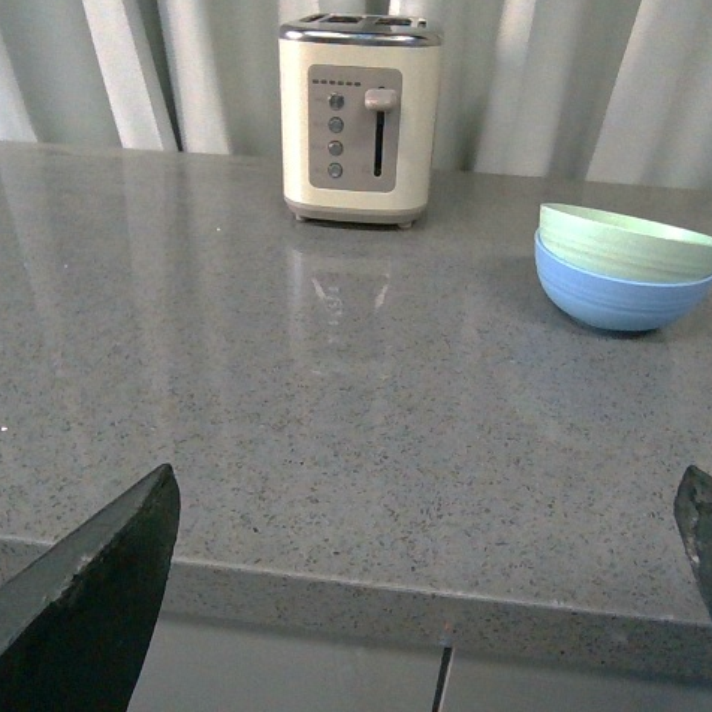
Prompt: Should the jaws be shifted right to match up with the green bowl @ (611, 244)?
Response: Yes.

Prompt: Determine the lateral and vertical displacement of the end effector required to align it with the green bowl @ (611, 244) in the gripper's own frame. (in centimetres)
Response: 15.1 centimetres to the right, 5.8 centimetres down.

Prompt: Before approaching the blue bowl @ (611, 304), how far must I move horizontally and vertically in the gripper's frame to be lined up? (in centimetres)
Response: 15.9 centimetres to the right, 10.0 centimetres down.

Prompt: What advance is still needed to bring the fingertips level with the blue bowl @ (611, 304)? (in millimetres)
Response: 294 millimetres.

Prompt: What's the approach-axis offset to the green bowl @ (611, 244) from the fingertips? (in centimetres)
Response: 29.6 centimetres.

